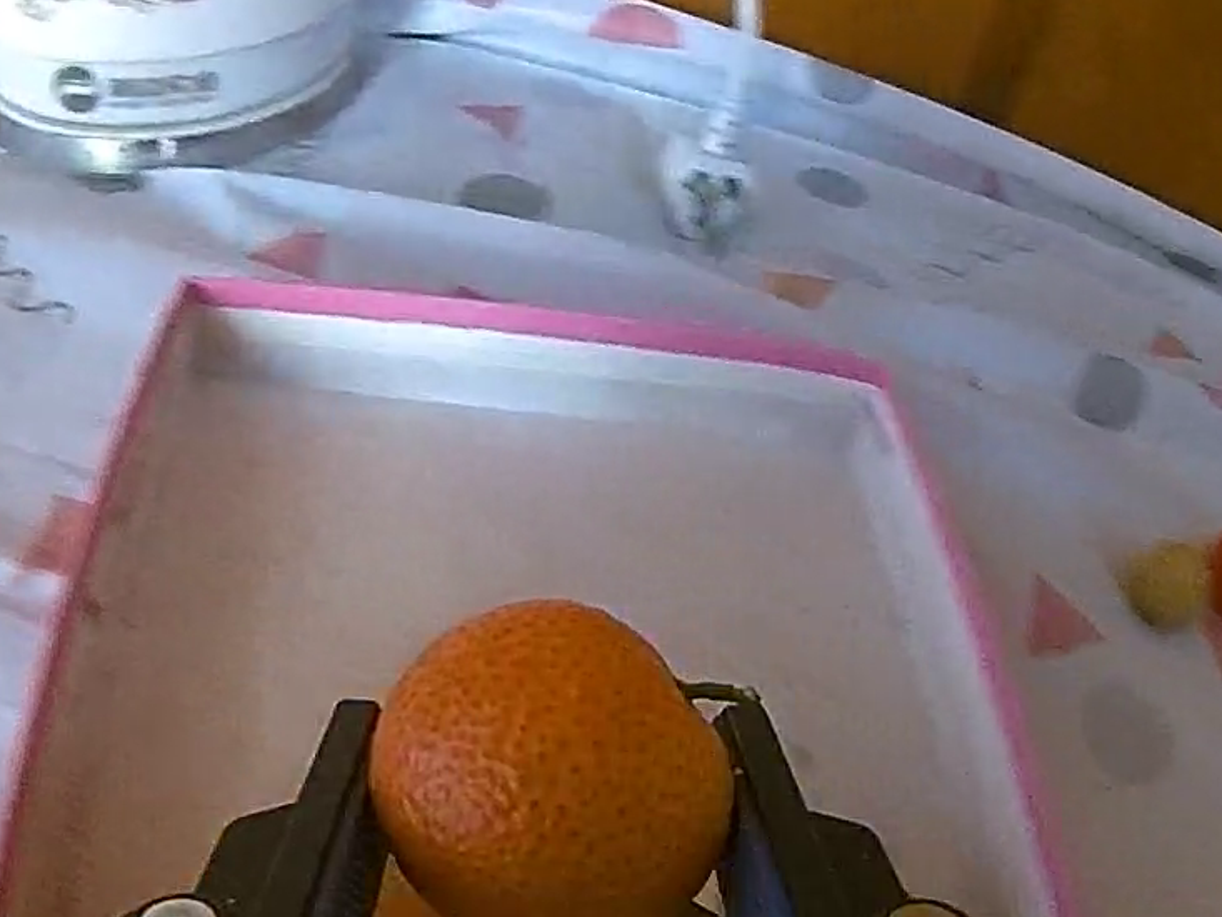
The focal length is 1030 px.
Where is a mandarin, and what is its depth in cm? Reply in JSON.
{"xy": [549, 782], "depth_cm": 9.0}
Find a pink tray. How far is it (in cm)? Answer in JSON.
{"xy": [792, 492], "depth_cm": 26.2}
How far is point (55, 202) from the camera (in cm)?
29.4
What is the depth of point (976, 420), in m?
0.305
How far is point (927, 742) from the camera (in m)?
0.216
